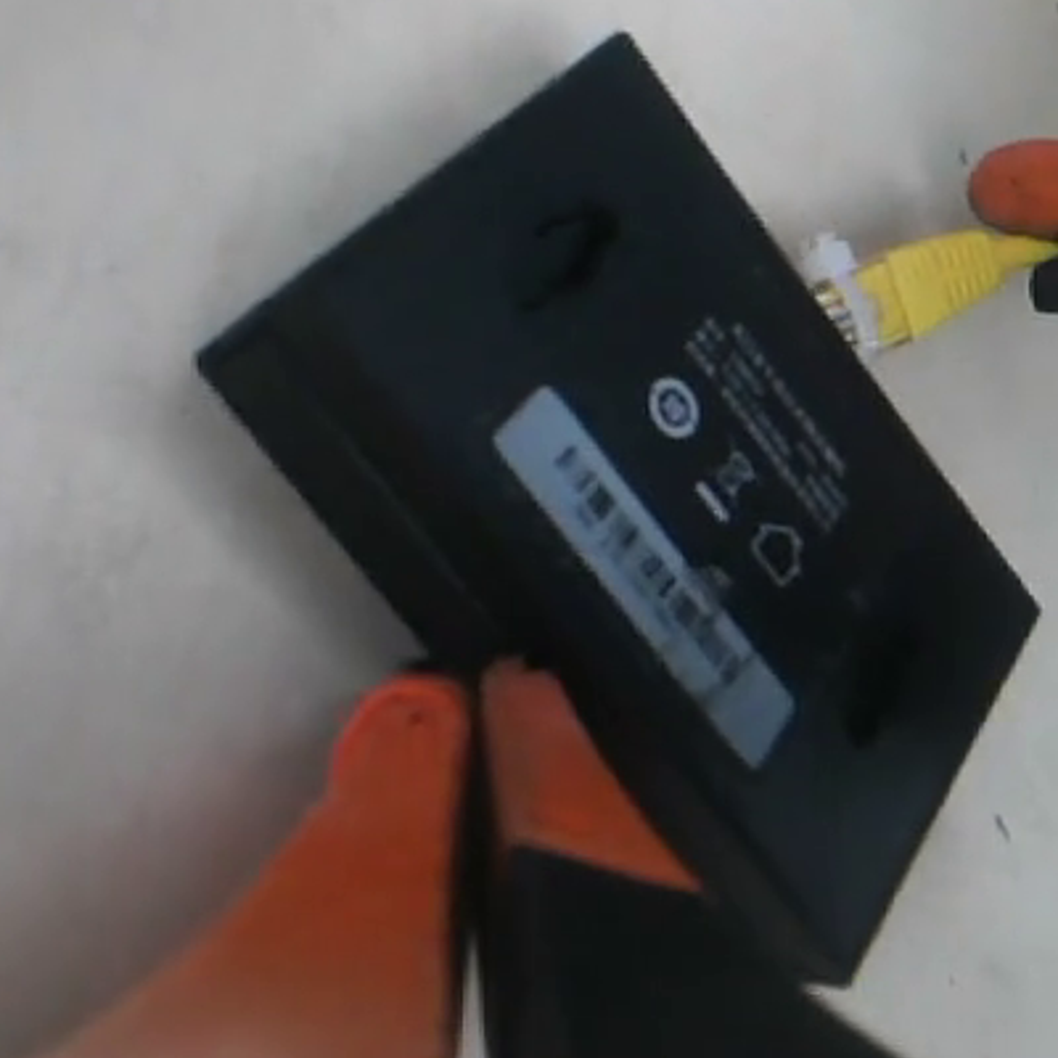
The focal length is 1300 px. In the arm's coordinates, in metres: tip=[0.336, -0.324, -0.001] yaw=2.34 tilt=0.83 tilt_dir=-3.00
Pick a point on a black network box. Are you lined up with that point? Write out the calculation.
Black network box: at (630, 453)
Where the gripper would land if it went straight down: (454, 758)
Offset right in the picture ≈ 0.006 m
Offset up in the picture ≈ 0.026 m
Picture right, in the arm's axes = (cos(yaw), sin(yaw)) = (cos(2.34), sin(2.34)) = (-0.696, 0.718)
Picture up, in the arm's axes = (-sin(yaw), cos(yaw)) = (-0.718, -0.696)
Move = offset right × picture right + offset up × picture up = 0.006 × (-0.696, 0.718) + 0.026 × (-0.718, -0.696) = (-0.023, -0.014) m
Target = tip + move = (0.336, -0.324) + (-0.023, -0.014) = (0.313, -0.338) m
Length of the move = √((-0.023)² + (-0.014)²) = 0.027 m
Lined up (within 0.02 m)? 0.027 ≥ 0.02, so no
